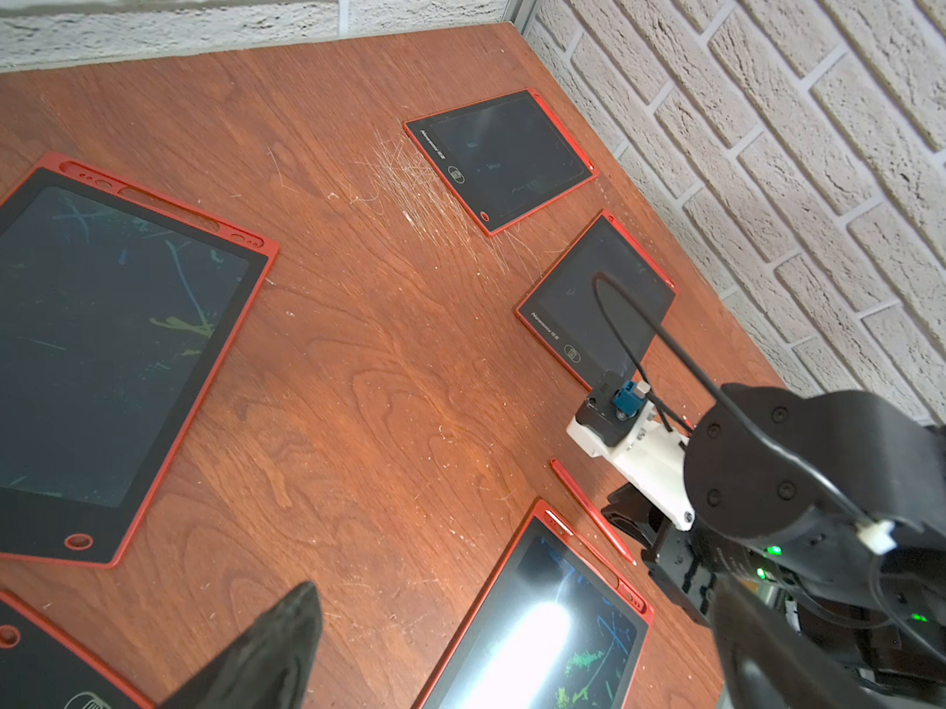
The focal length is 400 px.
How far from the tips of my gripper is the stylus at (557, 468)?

0.264 meters.

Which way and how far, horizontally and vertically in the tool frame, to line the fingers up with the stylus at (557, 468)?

Right: 0.033 meters, down: 0.150 meters.

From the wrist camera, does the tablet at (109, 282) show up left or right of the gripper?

Left.

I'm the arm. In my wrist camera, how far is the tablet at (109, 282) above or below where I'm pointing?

Up: 0.017 meters.

